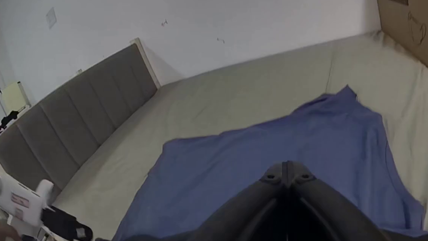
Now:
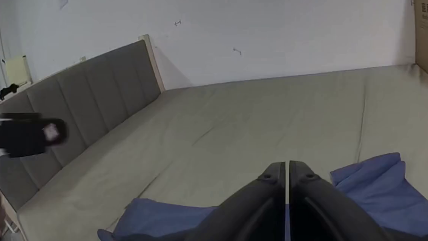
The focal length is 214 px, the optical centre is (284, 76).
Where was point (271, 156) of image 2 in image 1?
[255, 117]
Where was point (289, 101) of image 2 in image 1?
[268, 75]
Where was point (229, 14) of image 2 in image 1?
[208, 9]
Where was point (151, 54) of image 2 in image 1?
[144, 55]
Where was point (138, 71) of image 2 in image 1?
[134, 72]
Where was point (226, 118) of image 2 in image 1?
[217, 97]
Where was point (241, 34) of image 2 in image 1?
[222, 24]
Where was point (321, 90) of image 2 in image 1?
[295, 62]
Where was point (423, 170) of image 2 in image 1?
[376, 111]
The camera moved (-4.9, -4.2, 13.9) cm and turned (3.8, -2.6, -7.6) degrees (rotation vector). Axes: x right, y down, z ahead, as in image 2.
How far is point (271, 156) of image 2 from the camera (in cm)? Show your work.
Same point in image 1: (255, 117)
Lens distortion: too large to triangulate
Depth ≈ 52.8 cm
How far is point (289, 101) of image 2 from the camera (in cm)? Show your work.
Same point in image 1: (268, 75)
Lens distortion: small
Corrected for the turn = (268, 75) rotated by (-3.8, 2.6, 7.6) degrees = (277, 88)
Disparity in y = 88 - 101 = -13 px
Pixels from centre = 88 - 76 = 12 px
Depth = (focal length · move down - pixels from centre · move ahead) / disparity = (214 · (-4.2) - 12 · 13.9) / (-13) = (-898.8 - 166.8) / (-13) = -1065.6 / (-13) = 82.0 cm
